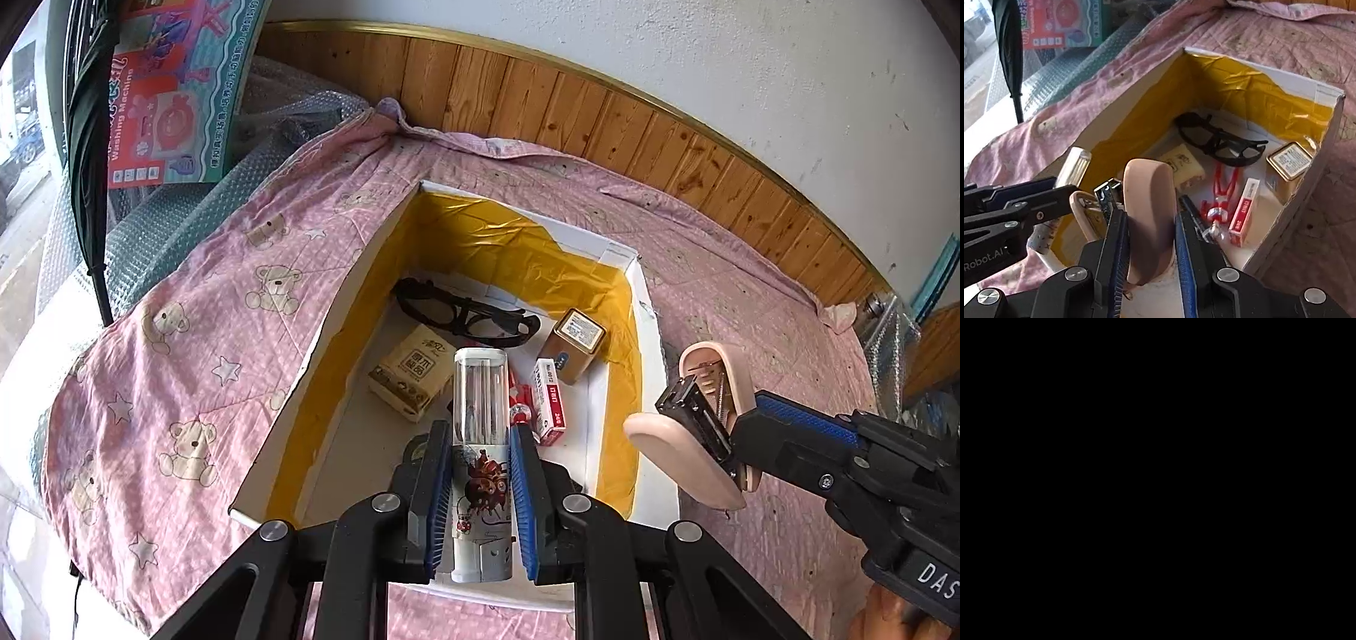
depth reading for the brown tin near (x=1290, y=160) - 0.301 metres
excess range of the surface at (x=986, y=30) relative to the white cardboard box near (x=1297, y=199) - 3.182 metres
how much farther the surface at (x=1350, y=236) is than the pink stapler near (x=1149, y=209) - 0.156 metres
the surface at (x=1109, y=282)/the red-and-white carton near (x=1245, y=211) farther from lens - the red-and-white carton near (x=1245, y=211)
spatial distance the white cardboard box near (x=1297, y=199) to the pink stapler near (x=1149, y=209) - 0.148 metres
